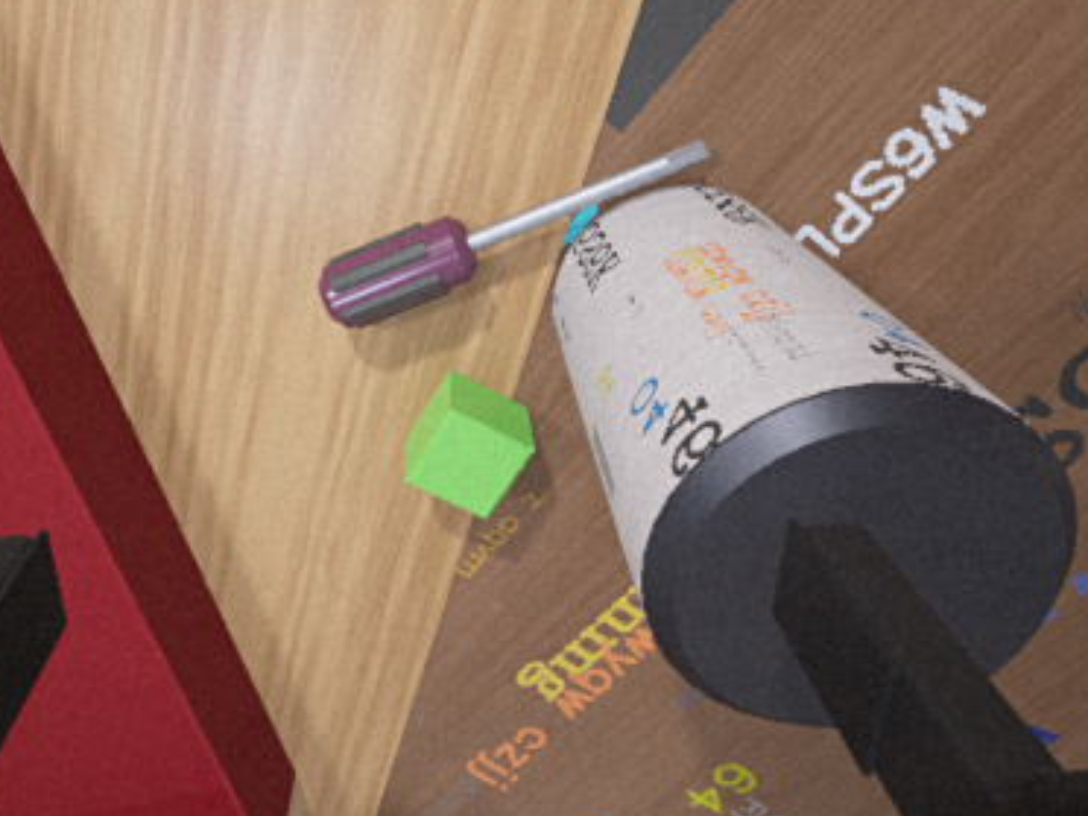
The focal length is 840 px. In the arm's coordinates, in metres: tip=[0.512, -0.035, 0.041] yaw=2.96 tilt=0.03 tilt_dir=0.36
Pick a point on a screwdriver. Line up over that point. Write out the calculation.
Screwdriver: pixel (451, 252)
Where the gripper would land: (430, 236)
Offset right in the picture: about 0.005 m
Offset up in the picture: about -0.004 m
Picture right, in the arm's axes = (cos(yaw), sin(yaw)) = (cos(2.96), sin(2.96)) = (-0.984, 0.181)
Picture up, in the arm's axes = (-sin(yaw), cos(yaw)) = (-0.181, -0.984)
Move = offset right * picture right + offset up * picture up = 0.005 * (-0.984, 0.181) + (-0.004) * (-0.181, -0.984) = (-0.004, 0.005) m
New position = tip + move = (0.512, -0.035) + (-0.004, 0.005) = (0.508, -0.030) m
Distance to move = sqrt((-0.004)^2 + 0.005^2) = 0.006 m
Already lined up (within 0.02 m)? 0.006 < 0.02, so yes
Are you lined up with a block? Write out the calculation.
Block: pixel (469, 446)
Where the gripper would land: (430, 236)
Offset right in the picture: about 0.010 m
Offset up in the picture: about -0.056 m
Picture right, in the arm's axes = (cos(yaw), sin(yaw)) = (cos(2.96), sin(2.96)) = (-0.984, 0.181)
Picture up, in the arm's axes = (-sin(yaw), cos(yaw)) = (-0.181, -0.984)
Move = offset right * picture right + offset up * picture up = 0.010 * (-0.984, 0.181) + (-0.056) * (-0.181, -0.984) = (0.000, 0.057) m
New position = tip + move = (0.512, -0.035) + (0.000, 0.057) = (0.512, 0.022) m
Distance to move = sqrt(0.000^2 + 0.057^2) = 0.057 m
Lined up (within 0.02 m)? 0.057 >= 0.02, so no
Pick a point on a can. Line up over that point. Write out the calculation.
Can: pixel (791, 425)
Where the gripper would land: (430, 236)
Offset right in the picture: about 0.052 m
Offset up in the picture: about 0.004 m
Picture right, in the arm's axes = (cos(yaw), sin(yaw)) = (cos(2.96), sin(2.96)) = (-0.984, 0.181)
Picture up, in the arm's axes = (-sin(yaw), cos(yaw)) = (-0.181, -0.984)
Move = offset right * picture right + offset up * picture up = 0.052 * (-0.984, 0.181) + 0.004 * (-0.181, -0.984) = (-0.052, 0.005) m
New position = tip + move = (0.512, -0.035) + (-0.052, 0.005) = (0.460, -0.030) m
Distance to move = sqrt((-0.052)^2 + 0.005^2) = 0.052 m
Already lined up (within 0.02 m)? 0.052 >= 0.02, so no
